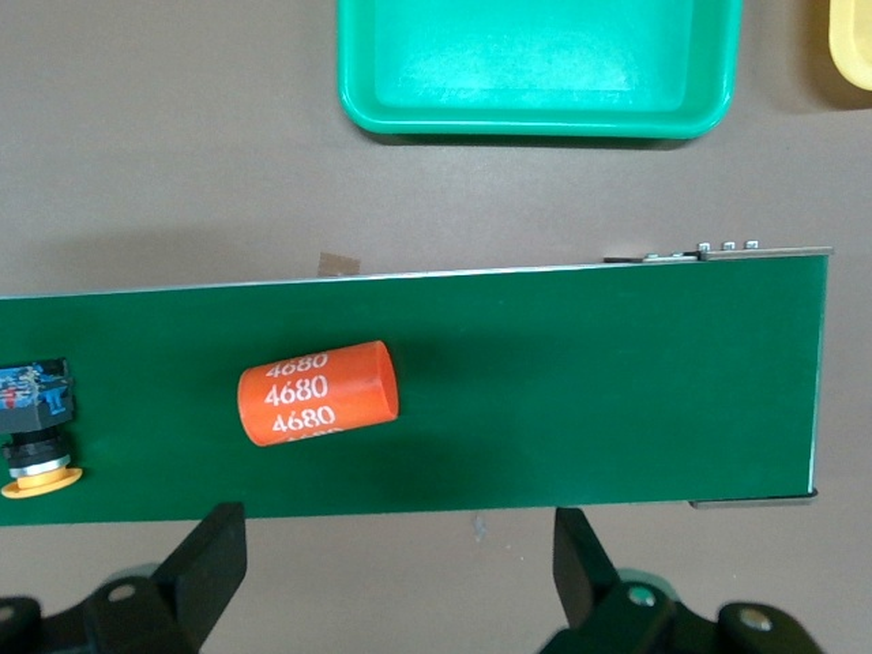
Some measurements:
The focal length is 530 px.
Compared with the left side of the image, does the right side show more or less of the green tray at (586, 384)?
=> More
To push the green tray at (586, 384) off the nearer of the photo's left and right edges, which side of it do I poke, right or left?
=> Left
